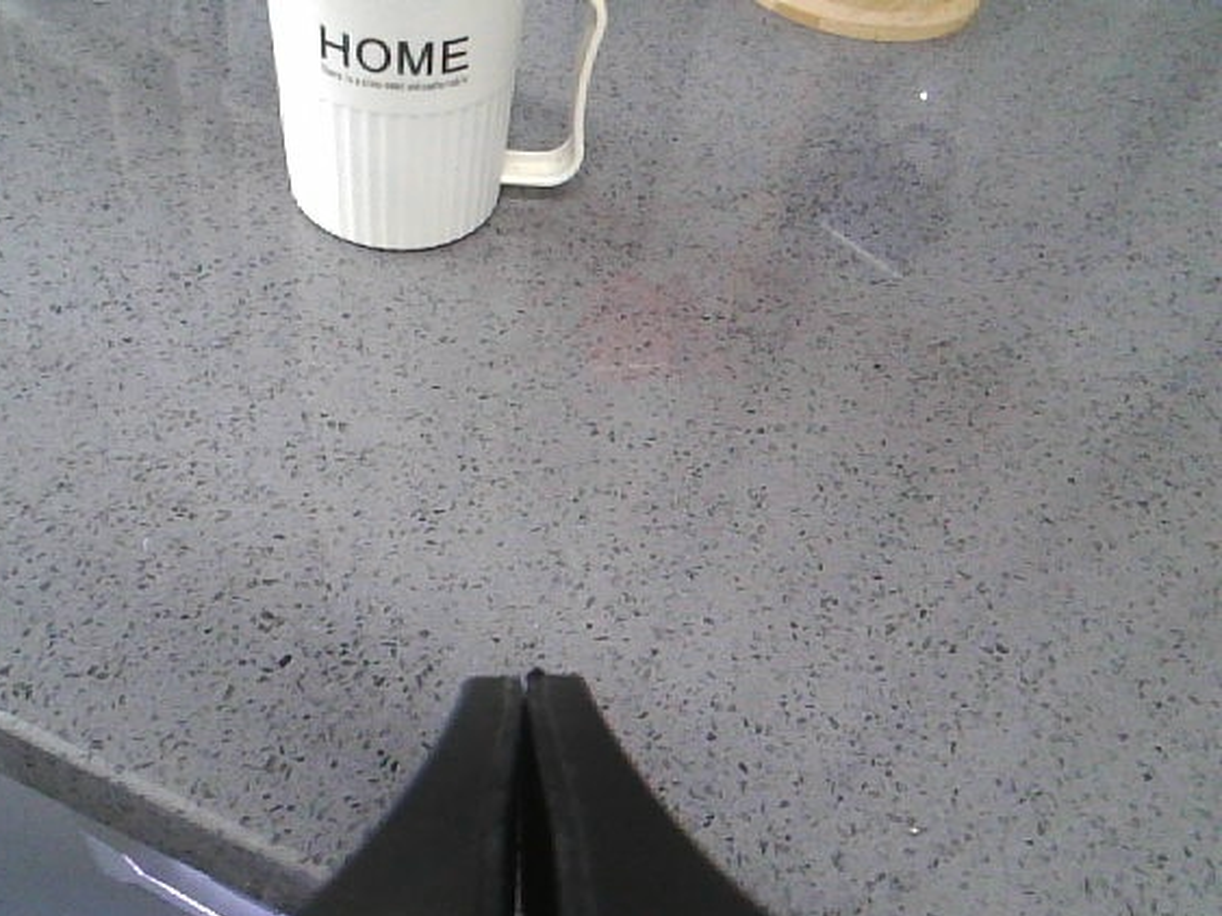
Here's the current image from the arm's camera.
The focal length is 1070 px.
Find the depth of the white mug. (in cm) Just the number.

33.2

